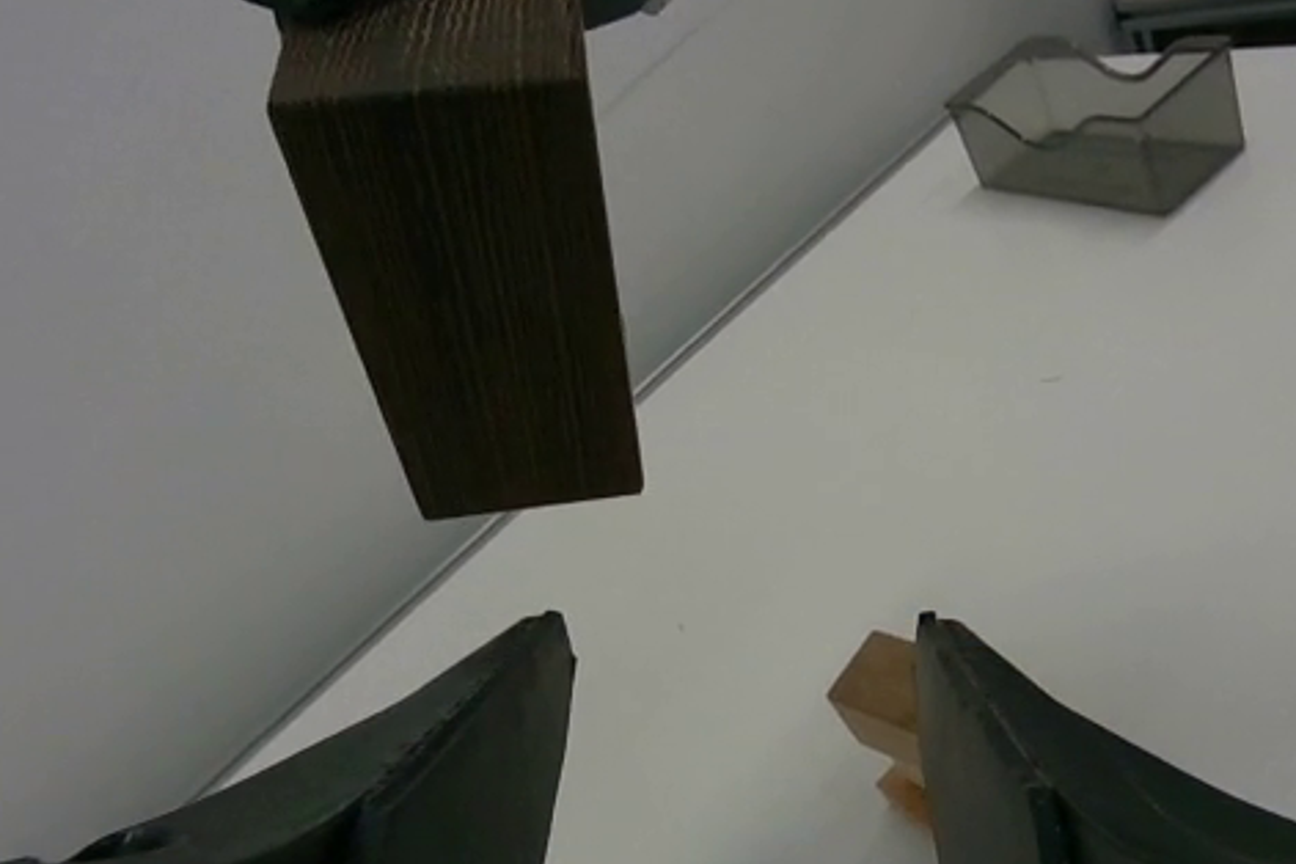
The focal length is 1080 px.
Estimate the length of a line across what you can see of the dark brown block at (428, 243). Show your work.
Physical span ≈ 3.0 cm
Edges: (322, 257), (606, 220)
Span in the image = √((606 − 322)² + (257 − 220)²) = 286 px
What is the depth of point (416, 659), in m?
0.62
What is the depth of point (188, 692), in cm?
66.9
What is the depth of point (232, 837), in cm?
7.6
